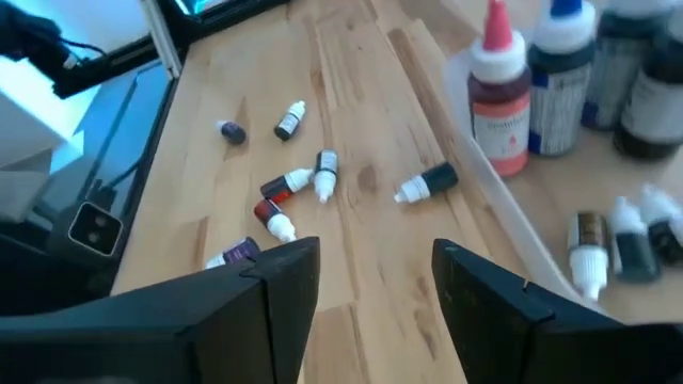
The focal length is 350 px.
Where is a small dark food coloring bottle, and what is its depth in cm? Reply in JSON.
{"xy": [438, 179], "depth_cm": 25.2}
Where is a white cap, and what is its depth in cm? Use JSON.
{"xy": [660, 208], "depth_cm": 19.0}
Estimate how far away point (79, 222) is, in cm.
30.4
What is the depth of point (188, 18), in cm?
58.4
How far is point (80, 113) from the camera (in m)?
2.731
